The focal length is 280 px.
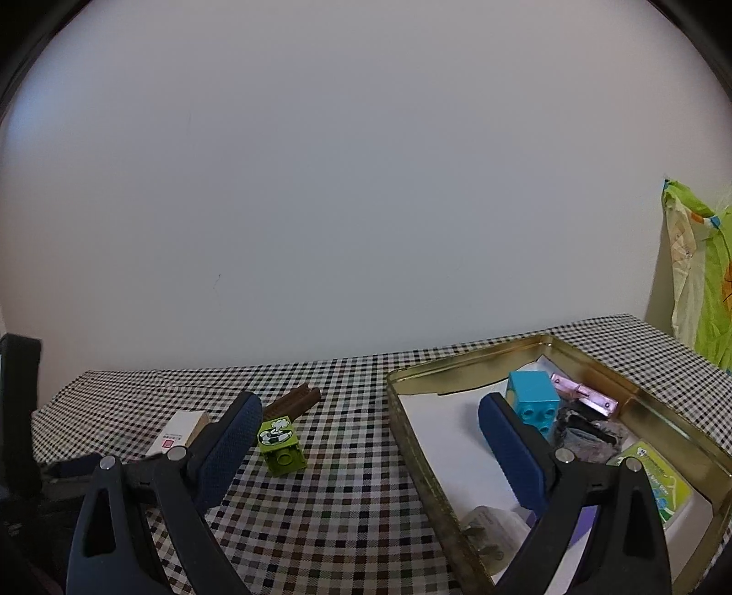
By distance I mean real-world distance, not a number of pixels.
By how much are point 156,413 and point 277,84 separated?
459 mm

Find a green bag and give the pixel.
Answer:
(700, 275)

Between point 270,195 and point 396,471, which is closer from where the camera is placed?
point 396,471

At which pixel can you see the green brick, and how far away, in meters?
[282,444], 0.190 meters

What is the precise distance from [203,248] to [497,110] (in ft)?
1.48

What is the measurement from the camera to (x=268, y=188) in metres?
0.33

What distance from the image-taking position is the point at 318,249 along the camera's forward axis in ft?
1.16

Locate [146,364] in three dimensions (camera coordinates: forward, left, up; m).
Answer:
(0.398, 0.409, -0.103)

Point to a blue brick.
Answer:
(533, 401)

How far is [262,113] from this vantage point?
284 mm

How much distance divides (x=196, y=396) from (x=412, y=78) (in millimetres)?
504

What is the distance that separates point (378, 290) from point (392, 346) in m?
0.08

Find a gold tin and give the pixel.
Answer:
[458,359]

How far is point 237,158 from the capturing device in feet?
1.01

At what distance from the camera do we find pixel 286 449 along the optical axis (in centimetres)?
19.0

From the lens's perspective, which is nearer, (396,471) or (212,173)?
(396,471)

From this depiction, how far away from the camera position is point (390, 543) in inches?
5.38

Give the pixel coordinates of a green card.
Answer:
(654, 476)

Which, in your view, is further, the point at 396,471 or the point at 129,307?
the point at 129,307

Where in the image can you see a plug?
(490, 527)

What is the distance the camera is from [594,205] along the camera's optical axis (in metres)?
0.33

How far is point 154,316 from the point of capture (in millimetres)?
375

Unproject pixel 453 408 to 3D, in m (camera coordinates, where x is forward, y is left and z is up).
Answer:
(0.253, -0.082, -0.096)
